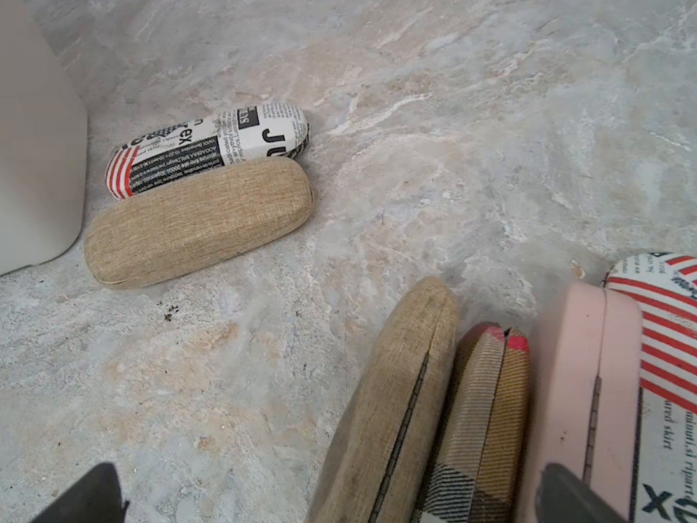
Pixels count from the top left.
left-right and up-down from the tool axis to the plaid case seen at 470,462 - 5.7 centimeters right, 5.9 centimeters down.
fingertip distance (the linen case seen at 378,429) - 9.1 centimeters.
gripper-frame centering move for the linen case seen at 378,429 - 2.3 centimeters right, 5.9 centimeters down.
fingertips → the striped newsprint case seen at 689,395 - 18.5 centimeters.
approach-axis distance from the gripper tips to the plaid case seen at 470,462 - 5.1 centimeters.
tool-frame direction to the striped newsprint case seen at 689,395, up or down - Down.
